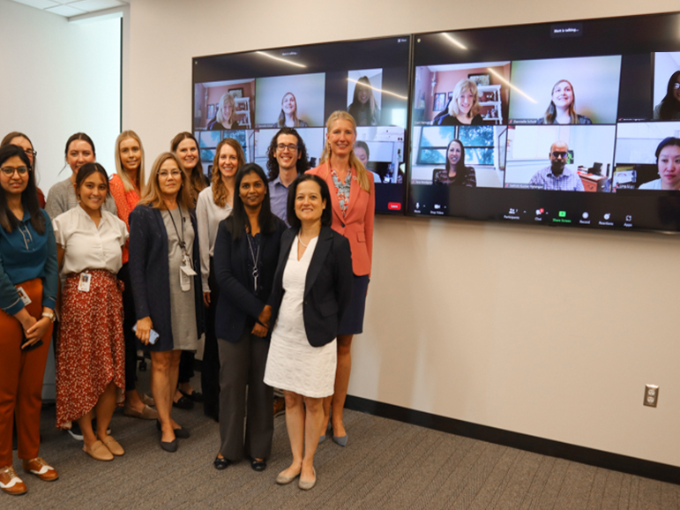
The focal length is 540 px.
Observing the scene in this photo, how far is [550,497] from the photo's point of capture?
2.62 m

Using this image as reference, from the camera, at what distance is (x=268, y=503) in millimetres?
2489

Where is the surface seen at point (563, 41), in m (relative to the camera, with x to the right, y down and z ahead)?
(1.18, -1.13, 2.81)

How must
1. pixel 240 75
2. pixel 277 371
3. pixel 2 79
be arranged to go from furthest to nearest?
pixel 2 79, pixel 240 75, pixel 277 371

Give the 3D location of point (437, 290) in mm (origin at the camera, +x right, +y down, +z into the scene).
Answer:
(601, 221, 3324)

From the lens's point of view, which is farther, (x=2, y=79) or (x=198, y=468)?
(x=2, y=79)

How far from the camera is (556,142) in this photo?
285 cm

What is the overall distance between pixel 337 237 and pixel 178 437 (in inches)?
62.7

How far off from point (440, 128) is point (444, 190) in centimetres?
36

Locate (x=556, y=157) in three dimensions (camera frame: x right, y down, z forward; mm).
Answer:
(1155, -521, 2854)

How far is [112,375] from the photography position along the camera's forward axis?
285 centimetres

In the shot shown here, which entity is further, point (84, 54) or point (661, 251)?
point (84, 54)

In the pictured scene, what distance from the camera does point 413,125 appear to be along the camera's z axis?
127 inches

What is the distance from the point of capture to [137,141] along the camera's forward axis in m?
3.35

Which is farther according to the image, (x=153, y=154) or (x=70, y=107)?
(x=70, y=107)

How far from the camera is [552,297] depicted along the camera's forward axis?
3006 millimetres

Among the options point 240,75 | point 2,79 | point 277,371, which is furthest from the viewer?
point 2,79

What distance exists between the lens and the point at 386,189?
3340 millimetres

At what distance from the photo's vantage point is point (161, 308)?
2.84 m

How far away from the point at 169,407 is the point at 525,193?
231 centimetres

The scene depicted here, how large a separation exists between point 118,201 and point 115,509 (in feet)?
5.57

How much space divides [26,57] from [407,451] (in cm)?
531

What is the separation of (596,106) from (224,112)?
2.52 m
